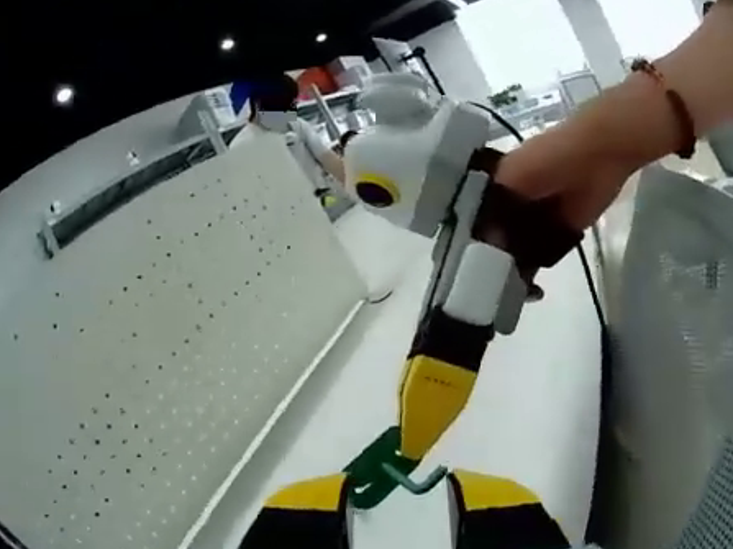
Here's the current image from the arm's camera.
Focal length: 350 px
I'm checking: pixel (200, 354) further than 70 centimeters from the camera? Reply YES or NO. NO.
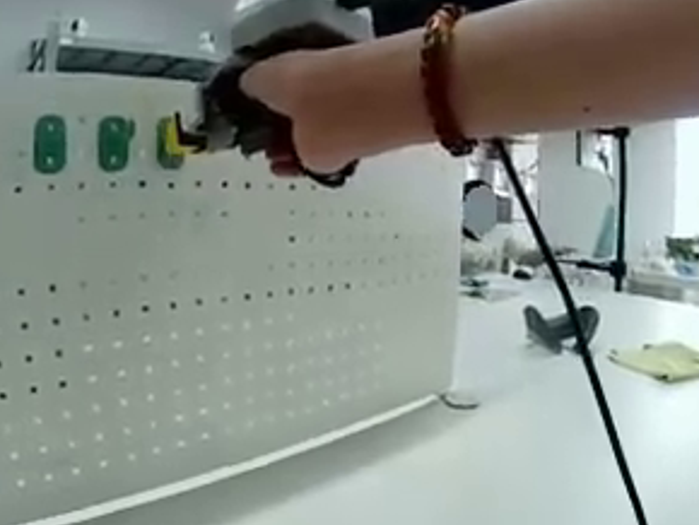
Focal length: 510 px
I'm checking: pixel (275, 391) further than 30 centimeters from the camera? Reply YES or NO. YES.
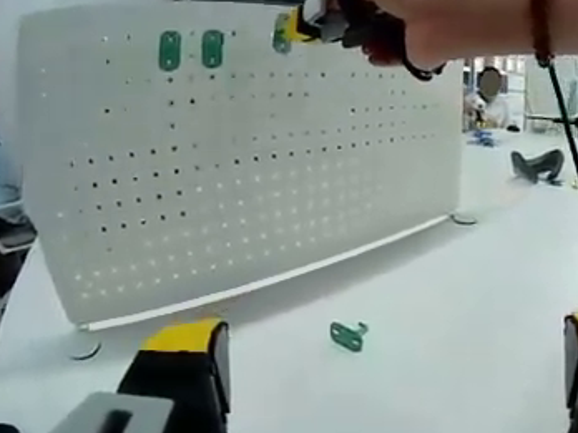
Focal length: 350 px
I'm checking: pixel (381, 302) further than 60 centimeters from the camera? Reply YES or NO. NO.
